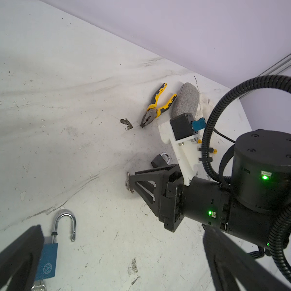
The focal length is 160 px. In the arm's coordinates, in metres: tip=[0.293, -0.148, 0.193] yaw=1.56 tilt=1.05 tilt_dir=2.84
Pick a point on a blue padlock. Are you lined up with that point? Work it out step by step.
Blue padlock: at (47, 262)
Spot straight below the gripper: (66, 240)
Offset right in the picture ≈ -0.021 m
Offset up in the picture ≈ -0.022 m
Picture right, in the arm's axes = (cos(yaw), sin(yaw)) = (cos(1.56), sin(1.56)) = (0.011, 1.000)
Picture up, in the arm's axes = (-sin(yaw), cos(yaw)) = (-1.000, 0.011)
Move = offset right · picture right + offset up · picture up = -0.021 · (0.011, 1.000) + (-0.022) · (-1.000, 0.011) = (0.022, -0.021) m
Goal = tip + move = (0.293, -0.148) + (0.022, -0.021) = (0.315, -0.169) m
Distance to move = √(0.022² + (-0.021)²) = 0.030 m
Lined up (within 0.02 m)? 0.030 ≥ 0.02, so no
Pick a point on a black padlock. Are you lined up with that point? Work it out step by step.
Black padlock: at (158, 160)
Spot straight below the gripper: (66, 240)
Offset right in the picture ≈ 0.166 m
Offset up in the picture ≈ 0.140 m
Picture right, in the arm's axes = (cos(yaw), sin(yaw)) = (cos(1.56), sin(1.56)) = (0.011, 1.000)
Picture up, in the arm's axes = (-sin(yaw), cos(yaw)) = (-1.000, 0.011)
Move = offset right · picture right + offset up · picture up = 0.166 · (0.011, 1.000) + 0.140 · (-1.000, 0.011) = (-0.138, 0.168) m
Goal = tip + move = (0.293, -0.148) + (-0.138, 0.168) = (0.155, 0.020) m
Distance to move = √((-0.138)² + 0.168²) = 0.217 m
Lined up (within 0.02 m)? 0.217 ≥ 0.02, so no
